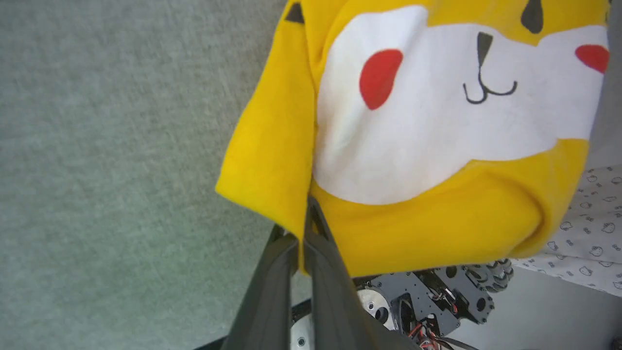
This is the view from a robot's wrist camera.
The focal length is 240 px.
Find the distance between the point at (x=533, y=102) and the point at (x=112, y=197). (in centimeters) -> 21.2 centimeters.
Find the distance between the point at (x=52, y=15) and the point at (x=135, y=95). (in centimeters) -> 3.4 centimeters.
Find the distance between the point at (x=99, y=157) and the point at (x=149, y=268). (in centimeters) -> 4.5 centimeters.
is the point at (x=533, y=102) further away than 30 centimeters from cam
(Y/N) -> N.
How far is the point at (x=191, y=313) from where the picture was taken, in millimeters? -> 107 millimeters.
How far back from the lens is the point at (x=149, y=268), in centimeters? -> 9.1 centimeters.
